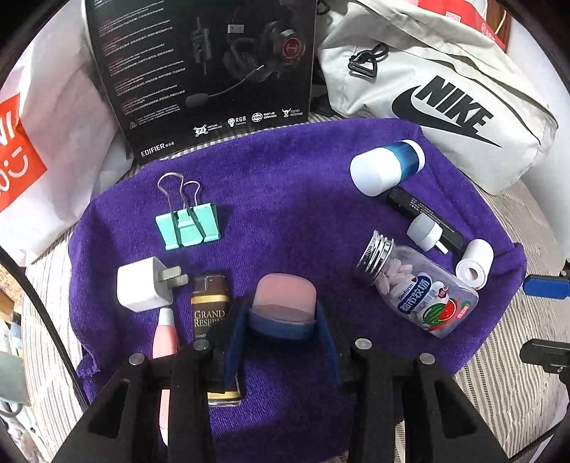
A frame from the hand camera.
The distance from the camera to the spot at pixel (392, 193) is 161 millimeters.
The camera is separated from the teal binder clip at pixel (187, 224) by 138 millimeters.
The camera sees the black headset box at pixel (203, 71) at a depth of 145 millimeters.
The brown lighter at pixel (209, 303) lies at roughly 118 millimeters from the camera.
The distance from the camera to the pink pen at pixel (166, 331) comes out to 109 millimeters.
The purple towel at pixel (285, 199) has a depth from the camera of 168 millimeters.
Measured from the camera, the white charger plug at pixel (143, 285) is 107 millimeters away.
